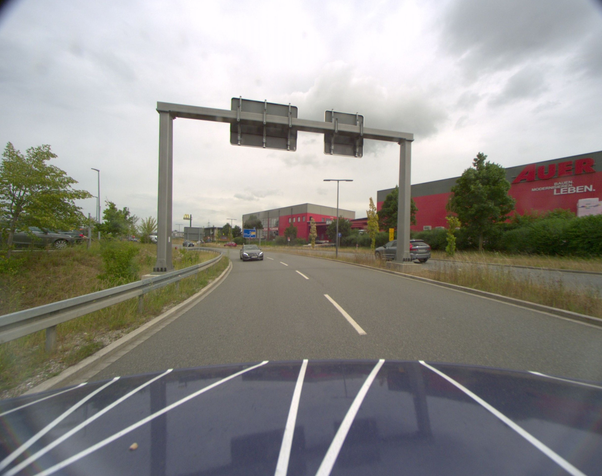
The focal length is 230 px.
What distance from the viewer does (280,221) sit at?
74025mm

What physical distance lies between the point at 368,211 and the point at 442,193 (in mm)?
18734

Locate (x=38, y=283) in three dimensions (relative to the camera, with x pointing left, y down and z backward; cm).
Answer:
(1031, 180, -906)

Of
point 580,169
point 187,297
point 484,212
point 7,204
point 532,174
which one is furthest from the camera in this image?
point 532,174

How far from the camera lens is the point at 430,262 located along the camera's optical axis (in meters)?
14.0

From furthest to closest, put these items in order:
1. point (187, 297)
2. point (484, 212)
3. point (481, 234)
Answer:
point (481, 234) > point (484, 212) > point (187, 297)

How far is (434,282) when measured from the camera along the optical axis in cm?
783

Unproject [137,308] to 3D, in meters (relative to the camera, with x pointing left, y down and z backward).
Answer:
(3.59, 1.54, -4.99)

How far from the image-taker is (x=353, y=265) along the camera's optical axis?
46.1 ft

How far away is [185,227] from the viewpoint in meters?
35.5

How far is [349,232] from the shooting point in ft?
147

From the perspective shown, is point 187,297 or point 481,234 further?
point 481,234

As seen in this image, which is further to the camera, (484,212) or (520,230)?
(484,212)

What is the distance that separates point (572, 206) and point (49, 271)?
46750mm

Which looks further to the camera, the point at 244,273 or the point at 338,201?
the point at 338,201

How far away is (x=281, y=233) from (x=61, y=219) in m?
63.9

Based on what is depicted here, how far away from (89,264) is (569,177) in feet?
153

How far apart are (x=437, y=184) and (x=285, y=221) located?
1746 inches

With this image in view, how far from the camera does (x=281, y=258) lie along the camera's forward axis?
71.9 feet

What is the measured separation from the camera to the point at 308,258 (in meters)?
21.6

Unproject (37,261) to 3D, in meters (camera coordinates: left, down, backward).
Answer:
(11.51, 1.06, -10.12)

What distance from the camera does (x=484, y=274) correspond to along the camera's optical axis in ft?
23.1

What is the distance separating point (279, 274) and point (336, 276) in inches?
130
